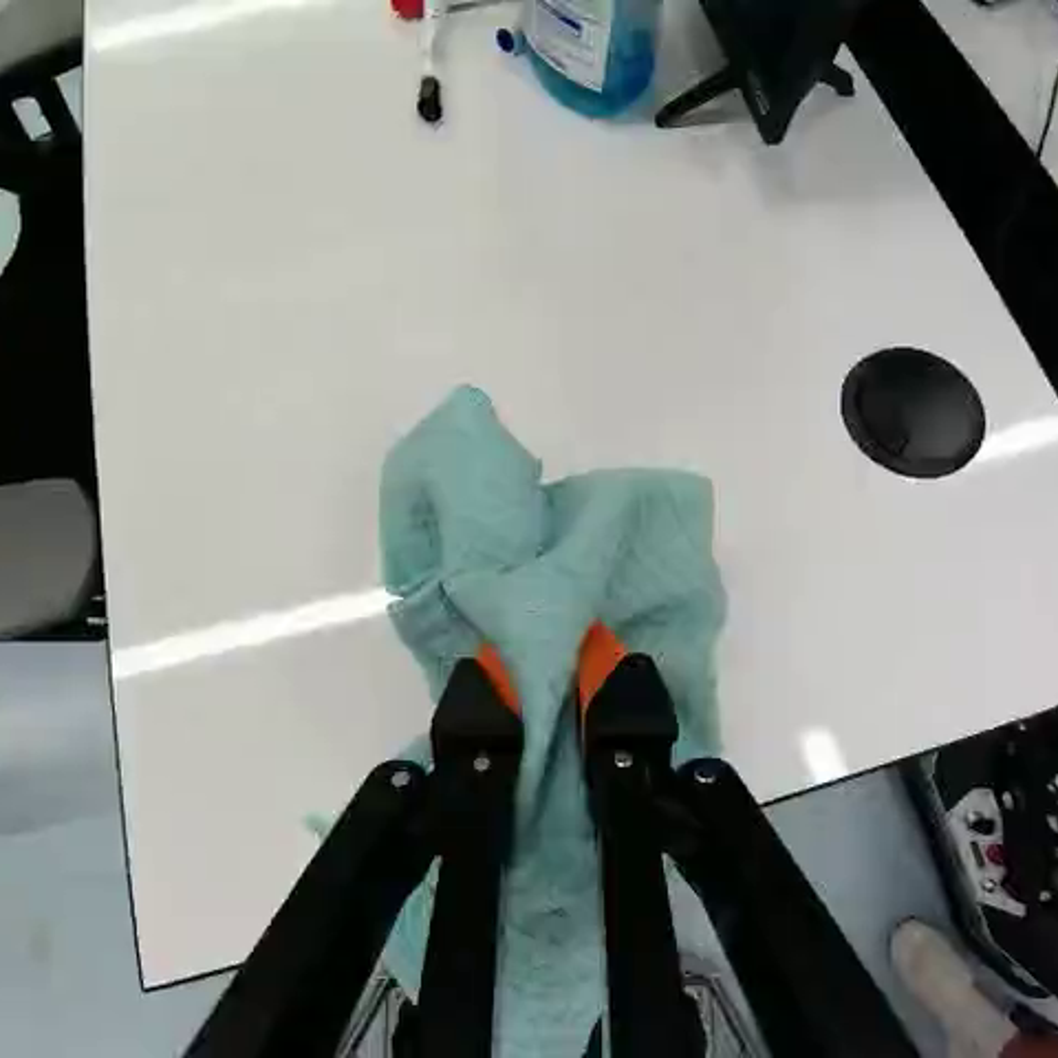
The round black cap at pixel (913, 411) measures 9 cm across.
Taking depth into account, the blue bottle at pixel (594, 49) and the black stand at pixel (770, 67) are 12 cm apart.
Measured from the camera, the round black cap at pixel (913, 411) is 33 cm away.
